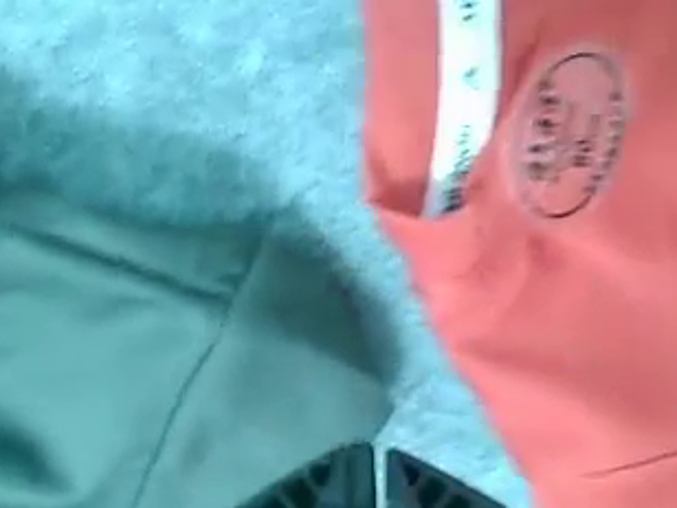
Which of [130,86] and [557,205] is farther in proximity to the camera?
[130,86]

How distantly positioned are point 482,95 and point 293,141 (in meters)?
0.049

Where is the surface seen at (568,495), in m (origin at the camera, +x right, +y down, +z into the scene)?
(0.052, 0.055, 0.218)

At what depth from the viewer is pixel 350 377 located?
0.681ft

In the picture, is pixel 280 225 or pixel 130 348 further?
pixel 280 225

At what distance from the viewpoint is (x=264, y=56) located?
22.0 cm

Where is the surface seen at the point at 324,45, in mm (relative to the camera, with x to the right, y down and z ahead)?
(-3, -45, 217)

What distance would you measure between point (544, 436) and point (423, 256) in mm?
51

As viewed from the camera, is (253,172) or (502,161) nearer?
(502,161)

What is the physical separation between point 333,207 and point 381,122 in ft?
0.113

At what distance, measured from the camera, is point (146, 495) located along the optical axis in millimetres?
217

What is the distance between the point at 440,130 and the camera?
193 millimetres

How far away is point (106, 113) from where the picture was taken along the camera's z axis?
227 mm

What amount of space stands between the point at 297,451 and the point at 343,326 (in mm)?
28

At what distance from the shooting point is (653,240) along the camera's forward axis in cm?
20.8

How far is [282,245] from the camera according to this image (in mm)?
213

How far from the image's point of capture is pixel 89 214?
0.653ft

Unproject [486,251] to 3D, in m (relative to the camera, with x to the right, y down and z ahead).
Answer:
(0.030, -0.001, 0.202)

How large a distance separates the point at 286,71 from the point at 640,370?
101 millimetres

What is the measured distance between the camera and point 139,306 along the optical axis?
19.9cm

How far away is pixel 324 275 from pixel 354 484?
0.315ft
